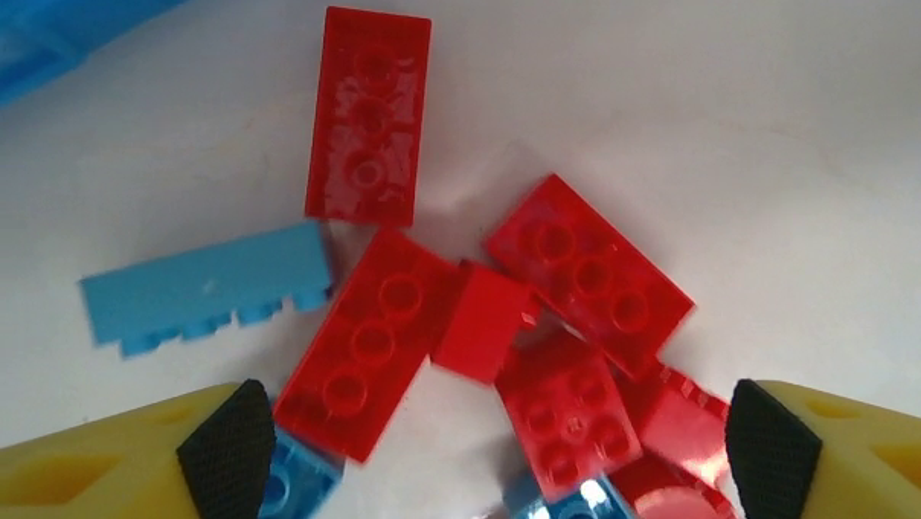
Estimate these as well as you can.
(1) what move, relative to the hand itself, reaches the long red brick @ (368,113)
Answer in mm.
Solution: left by 39, then up by 14, then forward by 104
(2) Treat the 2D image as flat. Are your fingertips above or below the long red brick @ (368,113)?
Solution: below
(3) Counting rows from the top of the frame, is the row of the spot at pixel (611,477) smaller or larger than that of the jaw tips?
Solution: larger
